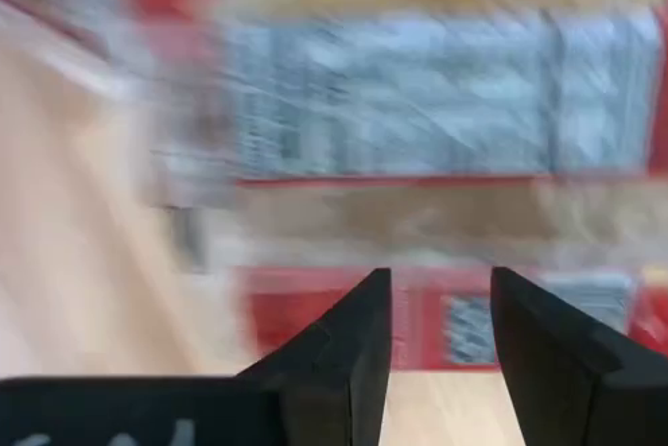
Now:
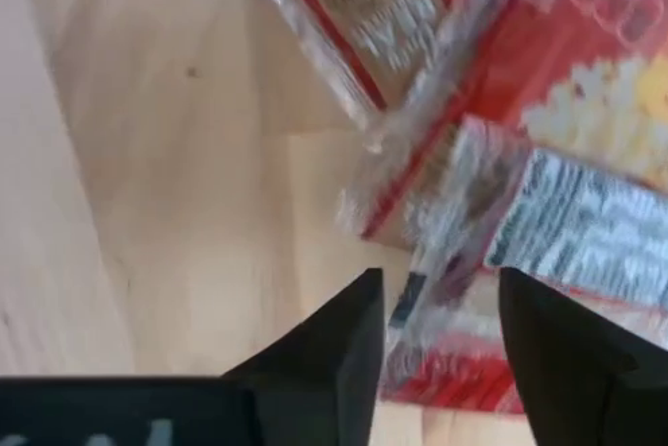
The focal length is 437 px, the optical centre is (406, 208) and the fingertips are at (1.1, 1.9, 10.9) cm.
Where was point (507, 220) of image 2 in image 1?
[244, 119]
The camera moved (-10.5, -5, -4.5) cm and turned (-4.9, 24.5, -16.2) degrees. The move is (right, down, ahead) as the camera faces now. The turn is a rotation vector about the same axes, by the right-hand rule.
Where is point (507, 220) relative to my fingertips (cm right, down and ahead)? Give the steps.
Match in image 1: (244, 119)
Lens distortion: small
With the camera's turn undone = (244, 119) rotated by (4.9, -24.5, 16.2) degrees = (19, -43)
Shift in x = 19 − 507 = -488 px
Pixels from centre = 19 − 406 = -387 px
Depth = (focal length × move right − pixels from centre × move ahead) / shift = (437 × (-10.5) − (-387) × (-4.5)) / (-488) = (-4588.5 − 1741.5) / (-488) = -6330 / (-488) = 13.0 cm
Right of the camera = (x − centre x) × depth / focal length = (507 − 406) × 13.0 / 437 = 3.0 cm
Down from the camera = (y − centre y) × depth / focal length = (220 − 208) × 13.0 / 437 = 0.4 cm
From the fingertips = (right, down, depth) − fingertips = (3.0, 0.4, 13.0) − (1.1, 1.9, 10.9) = (1.9, -1.5, 2.1) cm
Between the fingers? no
